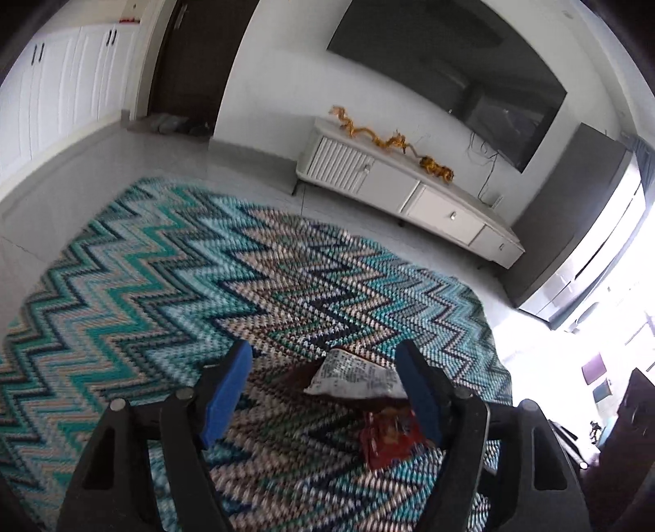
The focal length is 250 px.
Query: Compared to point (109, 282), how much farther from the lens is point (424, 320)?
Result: 5.1 in.
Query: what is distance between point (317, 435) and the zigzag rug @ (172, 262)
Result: 7.9 in.
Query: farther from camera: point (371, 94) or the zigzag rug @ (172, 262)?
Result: Point (371, 94).
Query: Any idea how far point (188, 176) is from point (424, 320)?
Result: 51.0 in.
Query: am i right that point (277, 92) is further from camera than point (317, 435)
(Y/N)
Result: Y.
